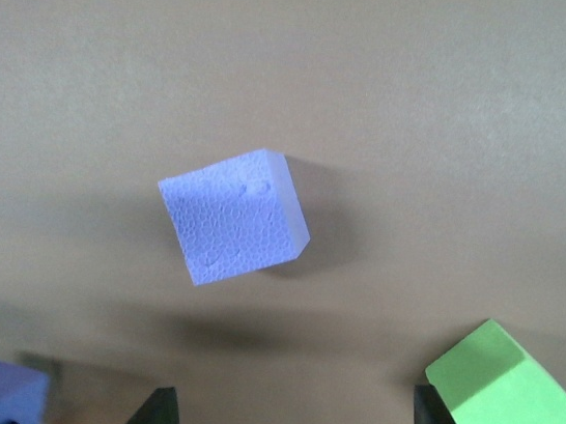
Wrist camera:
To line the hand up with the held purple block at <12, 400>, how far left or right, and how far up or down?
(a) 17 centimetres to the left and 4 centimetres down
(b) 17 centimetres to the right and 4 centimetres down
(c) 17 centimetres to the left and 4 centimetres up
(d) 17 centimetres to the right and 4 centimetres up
(a) 17 centimetres to the left and 4 centimetres down
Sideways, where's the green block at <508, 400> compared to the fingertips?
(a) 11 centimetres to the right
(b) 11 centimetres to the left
(a) 11 centimetres to the right
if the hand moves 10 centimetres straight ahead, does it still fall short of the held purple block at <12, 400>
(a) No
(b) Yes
(a) No
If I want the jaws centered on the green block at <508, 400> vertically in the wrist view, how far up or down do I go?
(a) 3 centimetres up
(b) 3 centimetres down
(b) 3 centimetres down
